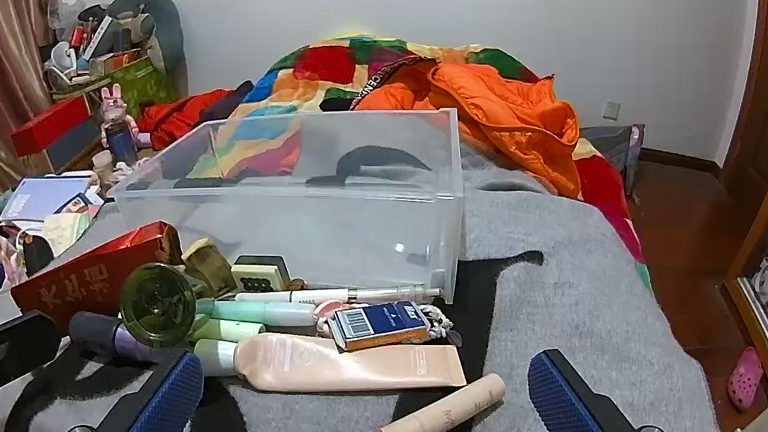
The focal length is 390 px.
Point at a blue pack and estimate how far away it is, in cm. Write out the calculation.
Position in the image: (380, 325)
Endpoints: (329, 331), (428, 320)
Size in the image = sqrt((428 - 329)^2 + (331 - 320)^2) = 100 px
Real size: about 5.5 cm
Depth = focal length * real size / size in the image = 390 * 5.5 / 100 = 21.4 cm
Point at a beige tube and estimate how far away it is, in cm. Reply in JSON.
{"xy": [345, 363], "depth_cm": 19.7}
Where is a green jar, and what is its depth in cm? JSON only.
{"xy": [160, 306], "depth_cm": 16.7}
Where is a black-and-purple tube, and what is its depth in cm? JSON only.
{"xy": [109, 334], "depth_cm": 19.8}
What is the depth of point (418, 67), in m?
0.589
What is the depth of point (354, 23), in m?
1.594
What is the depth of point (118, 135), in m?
1.050
